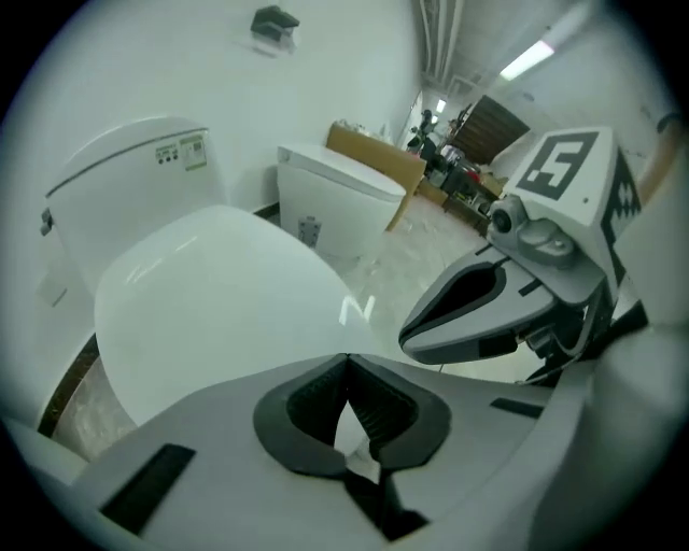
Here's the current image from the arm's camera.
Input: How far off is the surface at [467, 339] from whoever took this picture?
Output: about 6.8 centimeters
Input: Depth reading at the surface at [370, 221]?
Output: about 74.4 centimeters
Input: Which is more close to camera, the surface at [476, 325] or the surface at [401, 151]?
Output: the surface at [476, 325]
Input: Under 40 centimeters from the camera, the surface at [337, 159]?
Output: no
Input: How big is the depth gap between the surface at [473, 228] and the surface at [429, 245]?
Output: about 140.8 centimeters
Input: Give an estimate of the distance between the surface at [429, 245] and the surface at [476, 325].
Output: about 160.6 centimeters
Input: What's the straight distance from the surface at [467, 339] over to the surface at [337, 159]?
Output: about 95.4 centimeters
